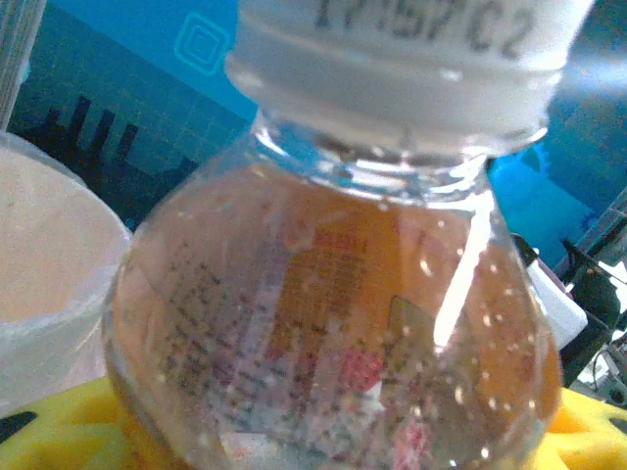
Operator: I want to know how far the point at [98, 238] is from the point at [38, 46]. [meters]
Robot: 0.457 m.
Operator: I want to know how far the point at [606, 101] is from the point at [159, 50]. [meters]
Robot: 0.738 m.
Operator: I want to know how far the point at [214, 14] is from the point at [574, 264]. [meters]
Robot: 0.725 m.
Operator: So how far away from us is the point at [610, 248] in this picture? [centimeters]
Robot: 69.1 cm.
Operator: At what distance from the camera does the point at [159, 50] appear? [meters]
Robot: 0.611 m.
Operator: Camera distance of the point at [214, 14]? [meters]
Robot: 0.593 m.
